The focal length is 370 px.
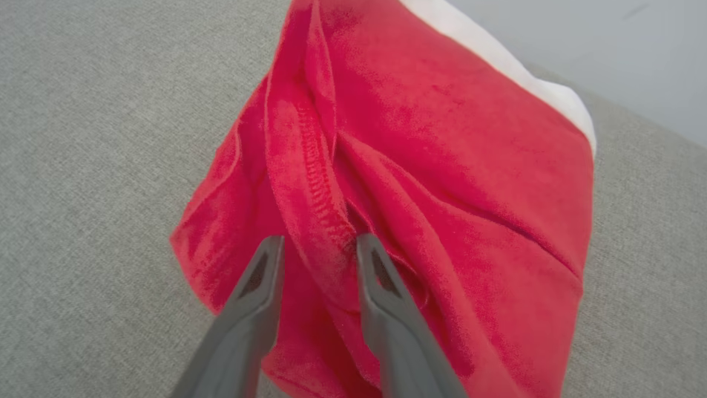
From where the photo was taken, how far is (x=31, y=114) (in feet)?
0.629

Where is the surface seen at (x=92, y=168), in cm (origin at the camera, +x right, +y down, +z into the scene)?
(-13.2, -1.6, 17.7)

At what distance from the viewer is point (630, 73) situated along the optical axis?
373mm

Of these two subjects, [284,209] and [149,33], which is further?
[149,33]

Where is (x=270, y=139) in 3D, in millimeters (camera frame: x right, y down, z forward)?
(-29, -21, 127)

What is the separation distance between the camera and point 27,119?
190mm

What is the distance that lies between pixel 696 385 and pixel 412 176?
15.3 centimetres

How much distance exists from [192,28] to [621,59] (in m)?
0.385

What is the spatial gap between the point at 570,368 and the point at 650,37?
0.342 meters

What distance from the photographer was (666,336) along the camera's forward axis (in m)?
0.160

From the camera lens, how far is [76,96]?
20.0 centimetres

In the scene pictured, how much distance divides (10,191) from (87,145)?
43 mm

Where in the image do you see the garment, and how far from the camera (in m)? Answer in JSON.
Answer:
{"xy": [437, 133], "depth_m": 0.148}

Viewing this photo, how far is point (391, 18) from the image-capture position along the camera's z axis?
156 millimetres

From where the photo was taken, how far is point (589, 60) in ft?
1.265

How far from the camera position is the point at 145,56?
220 millimetres

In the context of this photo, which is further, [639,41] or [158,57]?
[639,41]
